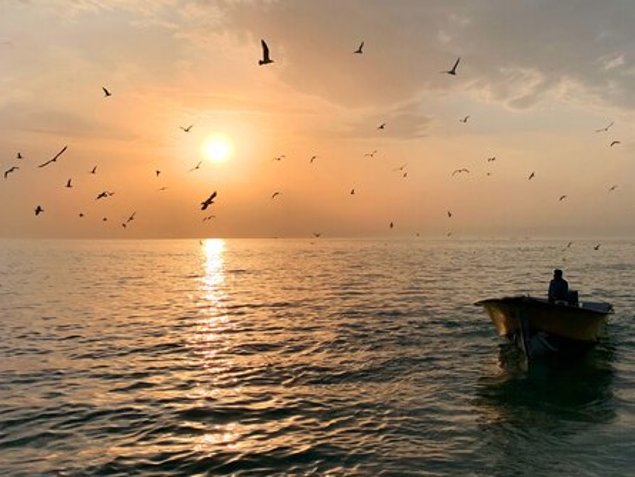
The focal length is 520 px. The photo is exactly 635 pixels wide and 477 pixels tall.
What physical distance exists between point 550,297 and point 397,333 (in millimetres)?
7795

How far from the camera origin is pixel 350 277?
212ft

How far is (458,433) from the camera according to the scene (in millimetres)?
12354

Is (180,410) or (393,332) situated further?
(393,332)

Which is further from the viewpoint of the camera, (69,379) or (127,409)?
(69,379)

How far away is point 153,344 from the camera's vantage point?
24860mm

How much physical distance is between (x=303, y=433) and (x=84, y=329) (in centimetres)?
2127

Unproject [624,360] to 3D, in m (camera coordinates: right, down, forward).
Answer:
(12.20, 4.87, 19.55)

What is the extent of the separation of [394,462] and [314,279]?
175 feet

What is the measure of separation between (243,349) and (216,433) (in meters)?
10.4

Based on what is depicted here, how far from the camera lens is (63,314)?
36229mm

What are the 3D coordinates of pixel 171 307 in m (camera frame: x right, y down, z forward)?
(-10.70, 5.16, 39.58)

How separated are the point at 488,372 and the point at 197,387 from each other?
10094mm

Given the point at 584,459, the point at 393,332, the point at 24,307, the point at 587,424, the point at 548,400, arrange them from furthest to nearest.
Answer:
1. the point at 24,307
2. the point at 393,332
3. the point at 548,400
4. the point at 587,424
5. the point at 584,459

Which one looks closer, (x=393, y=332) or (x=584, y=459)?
(x=584, y=459)

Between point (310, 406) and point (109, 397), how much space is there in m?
6.27

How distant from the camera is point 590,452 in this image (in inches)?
432

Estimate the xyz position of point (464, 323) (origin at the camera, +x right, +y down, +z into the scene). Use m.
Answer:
(8.30, 4.80, 28.52)

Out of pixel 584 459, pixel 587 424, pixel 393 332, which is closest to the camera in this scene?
pixel 584 459

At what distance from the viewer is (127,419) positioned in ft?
46.9

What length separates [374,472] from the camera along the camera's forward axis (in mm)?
10418

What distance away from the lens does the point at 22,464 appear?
1171 centimetres

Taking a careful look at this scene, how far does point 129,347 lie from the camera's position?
79.7 feet
